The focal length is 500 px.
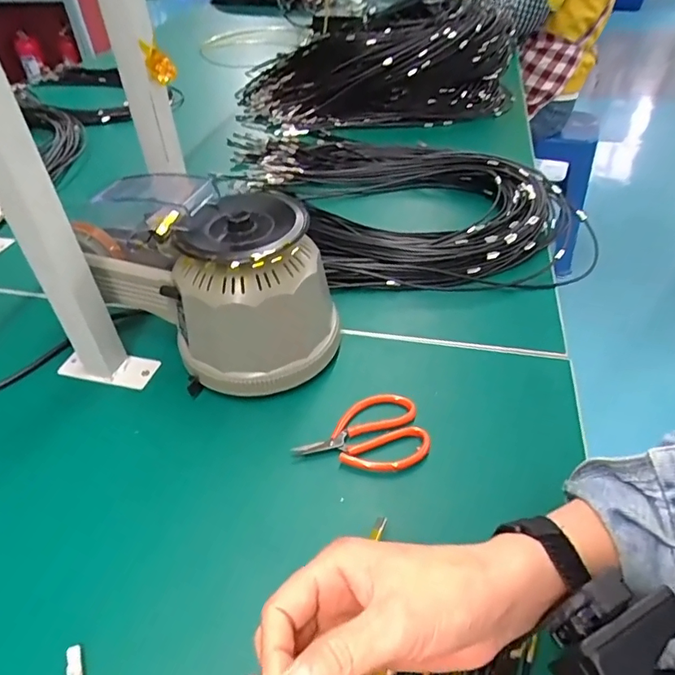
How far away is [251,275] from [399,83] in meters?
0.744

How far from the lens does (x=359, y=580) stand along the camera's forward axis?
23.0 centimetres

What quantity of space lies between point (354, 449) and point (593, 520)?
0.626 ft

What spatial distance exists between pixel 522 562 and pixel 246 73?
1.421 meters

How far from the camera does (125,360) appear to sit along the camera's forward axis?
1.702 feet

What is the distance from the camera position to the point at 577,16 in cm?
121.0

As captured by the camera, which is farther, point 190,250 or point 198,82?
point 198,82

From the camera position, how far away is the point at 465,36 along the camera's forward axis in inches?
36.62

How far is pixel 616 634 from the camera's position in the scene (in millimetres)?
223

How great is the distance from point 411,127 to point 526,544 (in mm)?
894

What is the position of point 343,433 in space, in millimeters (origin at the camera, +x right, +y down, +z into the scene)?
(5, 84, 438)

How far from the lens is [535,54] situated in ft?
4.654

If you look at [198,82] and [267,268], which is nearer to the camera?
[267,268]

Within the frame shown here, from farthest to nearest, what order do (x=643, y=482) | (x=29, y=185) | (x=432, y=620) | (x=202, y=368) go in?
(x=202, y=368), (x=29, y=185), (x=643, y=482), (x=432, y=620)

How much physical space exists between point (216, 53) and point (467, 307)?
1403 mm

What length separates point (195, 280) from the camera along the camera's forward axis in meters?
0.425

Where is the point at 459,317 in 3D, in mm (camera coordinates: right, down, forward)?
(139, -23, 572)

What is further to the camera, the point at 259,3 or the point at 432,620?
the point at 259,3

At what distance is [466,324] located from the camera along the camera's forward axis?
57.4 centimetres

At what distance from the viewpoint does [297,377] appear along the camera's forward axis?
47.4 centimetres

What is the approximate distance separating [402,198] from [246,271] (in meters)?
0.449

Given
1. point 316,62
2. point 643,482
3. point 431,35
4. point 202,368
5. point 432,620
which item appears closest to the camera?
point 432,620

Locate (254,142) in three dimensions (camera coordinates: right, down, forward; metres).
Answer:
(-0.160, -0.375, 0.960)
